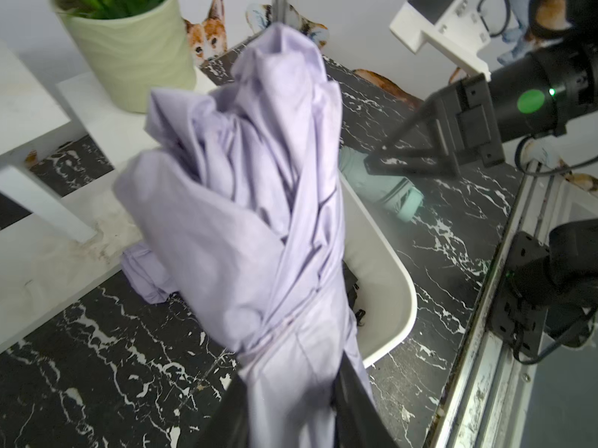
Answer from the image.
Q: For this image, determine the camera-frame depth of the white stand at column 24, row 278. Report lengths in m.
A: 0.329 m
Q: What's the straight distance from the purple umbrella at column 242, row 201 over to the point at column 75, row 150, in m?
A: 0.540 m
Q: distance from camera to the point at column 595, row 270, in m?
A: 0.298 m
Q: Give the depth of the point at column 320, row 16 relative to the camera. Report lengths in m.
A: 0.639 m
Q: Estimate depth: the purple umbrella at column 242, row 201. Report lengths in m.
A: 0.070 m
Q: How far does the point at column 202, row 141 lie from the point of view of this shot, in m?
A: 0.070 m
